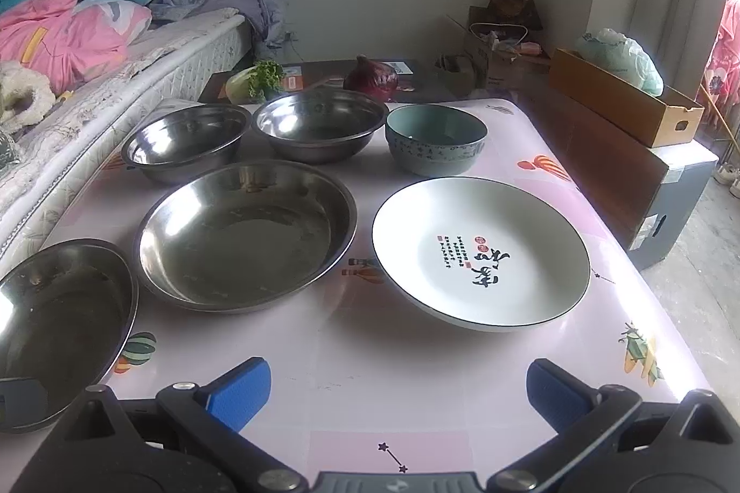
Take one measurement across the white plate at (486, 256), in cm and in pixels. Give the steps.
Actual span ≈ 18.3 cm
Edges: (372, 227), (588, 281)
Apparent span = √((588 - 372)² + (281 - 227)²) = 223 px
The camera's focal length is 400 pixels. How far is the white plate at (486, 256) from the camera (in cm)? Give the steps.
Depth = focal length · actual span / apparent span = 400 · 18.3 / 223 = 32.8 cm
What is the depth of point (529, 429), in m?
0.24
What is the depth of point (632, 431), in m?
0.07
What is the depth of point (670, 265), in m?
1.14
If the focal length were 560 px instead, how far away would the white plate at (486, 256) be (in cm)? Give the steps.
Depth = focal length · actual span / apparent span = 560 · 18.3 / 223 = 46.0 cm
